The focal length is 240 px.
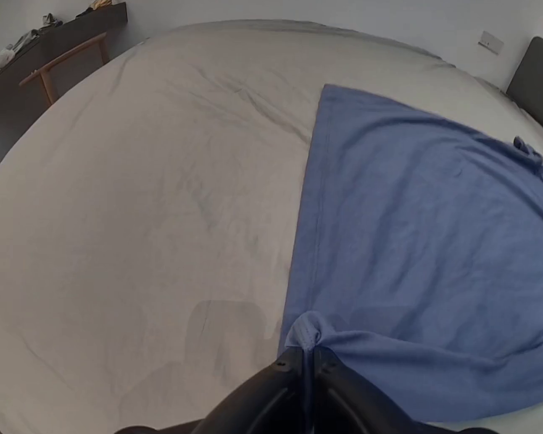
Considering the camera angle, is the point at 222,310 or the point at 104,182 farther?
the point at 104,182

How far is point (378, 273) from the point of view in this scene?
168mm

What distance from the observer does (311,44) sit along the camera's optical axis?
0.612 m

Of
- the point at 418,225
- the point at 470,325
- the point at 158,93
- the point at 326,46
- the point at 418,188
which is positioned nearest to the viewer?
the point at 470,325

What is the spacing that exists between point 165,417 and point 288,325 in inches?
4.12

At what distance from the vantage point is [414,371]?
0.385ft

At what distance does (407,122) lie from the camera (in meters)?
0.315

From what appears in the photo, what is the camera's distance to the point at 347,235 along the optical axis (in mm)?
189

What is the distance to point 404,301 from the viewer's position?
0.498 feet

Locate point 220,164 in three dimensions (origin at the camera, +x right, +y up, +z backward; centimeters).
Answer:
(-5.3, 5.4, -24.2)

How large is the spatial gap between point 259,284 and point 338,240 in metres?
0.073

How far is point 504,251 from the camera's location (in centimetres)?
17.3

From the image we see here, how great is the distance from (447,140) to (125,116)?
506 millimetres

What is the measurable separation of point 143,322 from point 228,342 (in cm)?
6.3

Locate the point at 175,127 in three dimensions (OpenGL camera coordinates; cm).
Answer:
(-12.8, 11.9, -29.0)

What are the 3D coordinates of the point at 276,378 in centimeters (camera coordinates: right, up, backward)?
(0.0, -5.7, -7.2)

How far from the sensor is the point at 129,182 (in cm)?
22.9

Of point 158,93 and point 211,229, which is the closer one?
point 211,229

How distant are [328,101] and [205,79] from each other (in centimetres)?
23.1

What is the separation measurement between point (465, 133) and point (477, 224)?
0.229 metres

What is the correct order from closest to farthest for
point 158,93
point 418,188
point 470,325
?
point 470,325, point 418,188, point 158,93

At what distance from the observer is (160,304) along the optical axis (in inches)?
5.98

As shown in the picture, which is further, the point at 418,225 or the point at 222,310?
the point at 418,225
